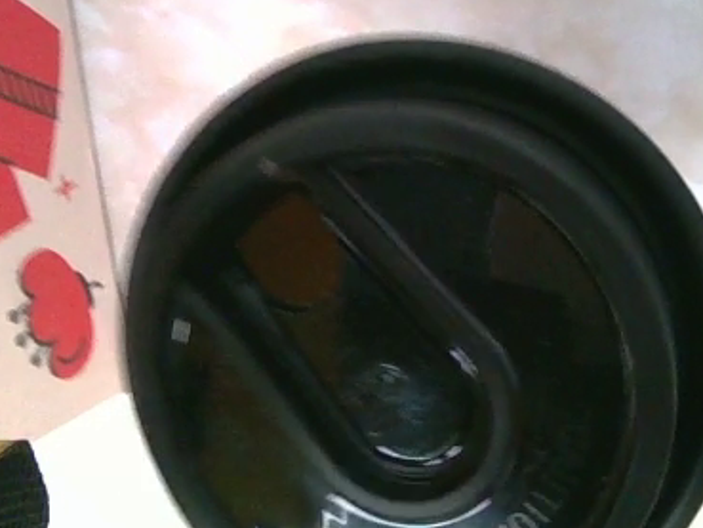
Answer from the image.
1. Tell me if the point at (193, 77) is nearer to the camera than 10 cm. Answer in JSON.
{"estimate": false}
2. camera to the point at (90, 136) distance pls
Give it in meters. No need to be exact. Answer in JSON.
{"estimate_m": 0.24}
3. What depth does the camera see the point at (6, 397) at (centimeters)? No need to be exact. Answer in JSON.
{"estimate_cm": 20}
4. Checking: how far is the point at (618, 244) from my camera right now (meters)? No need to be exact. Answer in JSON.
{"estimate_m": 0.09}
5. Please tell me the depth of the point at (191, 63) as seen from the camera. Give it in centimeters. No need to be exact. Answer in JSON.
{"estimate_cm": 23}
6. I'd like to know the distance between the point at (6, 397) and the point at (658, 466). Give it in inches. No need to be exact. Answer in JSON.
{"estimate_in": 6}
